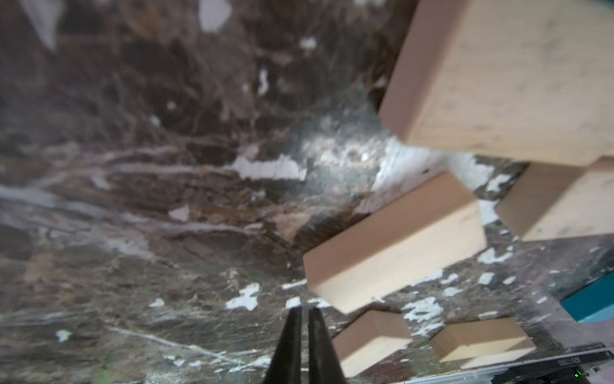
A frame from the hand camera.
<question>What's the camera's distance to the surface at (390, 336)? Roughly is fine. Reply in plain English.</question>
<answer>Its depth is about 13 centimeters.</answer>
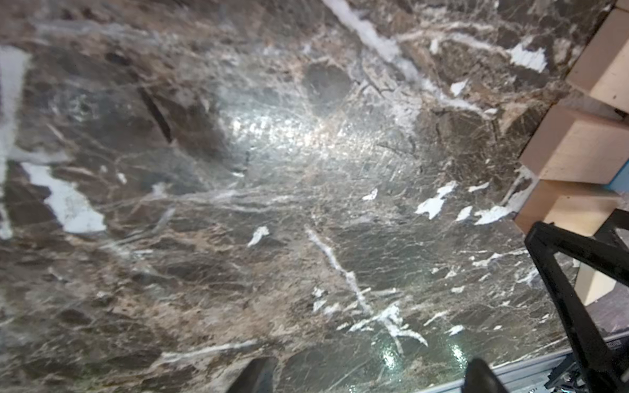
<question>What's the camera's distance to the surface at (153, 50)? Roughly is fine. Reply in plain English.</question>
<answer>Its depth is about 9 centimeters.</answer>
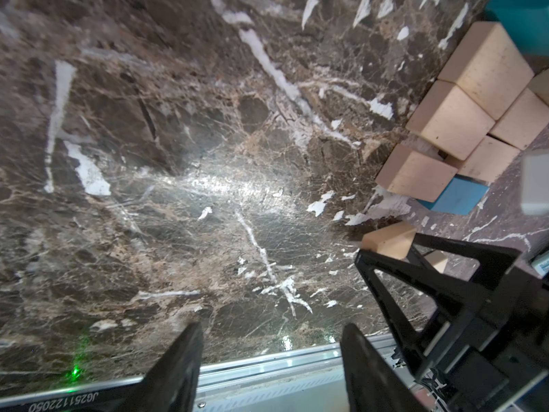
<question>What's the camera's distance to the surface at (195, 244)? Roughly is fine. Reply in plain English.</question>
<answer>Its depth is about 15 centimeters.</answer>
